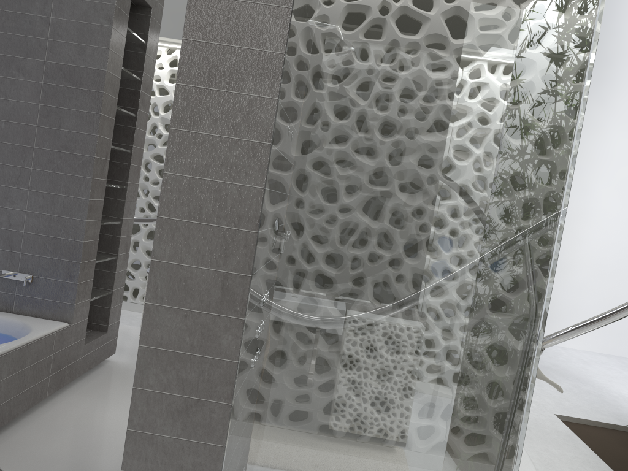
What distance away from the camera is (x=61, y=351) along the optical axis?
3.33 metres

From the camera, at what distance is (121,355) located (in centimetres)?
436

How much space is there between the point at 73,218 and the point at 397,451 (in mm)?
2587

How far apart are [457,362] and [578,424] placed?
423 cm

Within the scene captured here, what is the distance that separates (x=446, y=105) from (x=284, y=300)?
0.75 metres

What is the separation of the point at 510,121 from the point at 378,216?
1.54ft

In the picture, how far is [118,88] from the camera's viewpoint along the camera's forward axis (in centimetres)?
354

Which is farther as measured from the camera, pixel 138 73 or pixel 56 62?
pixel 138 73

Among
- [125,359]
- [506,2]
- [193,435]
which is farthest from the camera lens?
[125,359]

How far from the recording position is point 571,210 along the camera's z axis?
8375 millimetres

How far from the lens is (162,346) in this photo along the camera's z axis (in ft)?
5.45

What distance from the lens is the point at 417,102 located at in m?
1.59

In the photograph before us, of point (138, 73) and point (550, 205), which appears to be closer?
point (550, 205)

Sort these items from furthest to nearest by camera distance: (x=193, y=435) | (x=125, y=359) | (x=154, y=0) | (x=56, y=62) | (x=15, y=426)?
(x=125, y=359), (x=154, y=0), (x=56, y=62), (x=15, y=426), (x=193, y=435)

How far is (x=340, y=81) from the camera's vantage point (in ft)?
5.25

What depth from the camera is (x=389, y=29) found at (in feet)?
5.20

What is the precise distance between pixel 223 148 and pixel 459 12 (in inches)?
31.2

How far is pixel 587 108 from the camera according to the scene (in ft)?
27.2

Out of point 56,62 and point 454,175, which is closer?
point 454,175

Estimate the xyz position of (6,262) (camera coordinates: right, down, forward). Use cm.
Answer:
(-194, 17, 343)

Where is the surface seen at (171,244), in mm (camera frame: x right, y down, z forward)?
(-431, 27, 1644)

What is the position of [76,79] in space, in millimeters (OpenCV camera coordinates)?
(-1462, -960, 3345)

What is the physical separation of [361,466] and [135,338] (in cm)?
368
